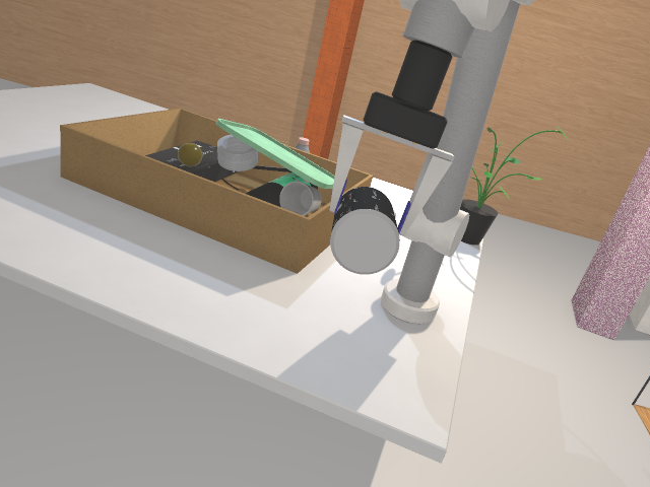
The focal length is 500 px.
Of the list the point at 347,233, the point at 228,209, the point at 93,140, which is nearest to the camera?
the point at 347,233

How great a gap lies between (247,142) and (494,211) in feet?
2.240

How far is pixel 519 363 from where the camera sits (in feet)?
6.569

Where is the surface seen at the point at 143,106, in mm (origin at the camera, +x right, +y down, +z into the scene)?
(-646, -492, 1824)

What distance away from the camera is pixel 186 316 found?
2.645 ft

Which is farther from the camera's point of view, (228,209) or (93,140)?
(93,140)

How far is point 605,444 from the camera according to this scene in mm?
1672

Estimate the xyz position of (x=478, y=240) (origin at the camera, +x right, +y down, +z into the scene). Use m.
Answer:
(0.420, -0.007, 1.333)

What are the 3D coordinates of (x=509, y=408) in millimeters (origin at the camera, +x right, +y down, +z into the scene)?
(660, 590, 1742)

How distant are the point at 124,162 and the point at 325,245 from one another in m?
0.457

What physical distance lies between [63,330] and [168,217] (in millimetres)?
827

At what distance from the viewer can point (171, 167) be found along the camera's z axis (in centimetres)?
103.0

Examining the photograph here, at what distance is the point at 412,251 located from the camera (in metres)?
0.901

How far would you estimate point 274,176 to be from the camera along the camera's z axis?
139.6 centimetres

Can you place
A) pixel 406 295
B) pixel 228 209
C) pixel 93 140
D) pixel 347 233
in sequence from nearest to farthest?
1. pixel 347 233
2. pixel 406 295
3. pixel 228 209
4. pixel 93 140

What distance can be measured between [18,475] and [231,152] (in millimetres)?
892

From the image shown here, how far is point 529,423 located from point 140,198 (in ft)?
4.765

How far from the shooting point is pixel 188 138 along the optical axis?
1466 mm

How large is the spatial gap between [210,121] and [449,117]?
85.8 cm

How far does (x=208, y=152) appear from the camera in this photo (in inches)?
53.17

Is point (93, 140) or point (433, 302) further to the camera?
point (93, 140)

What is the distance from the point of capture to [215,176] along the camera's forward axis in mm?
1305
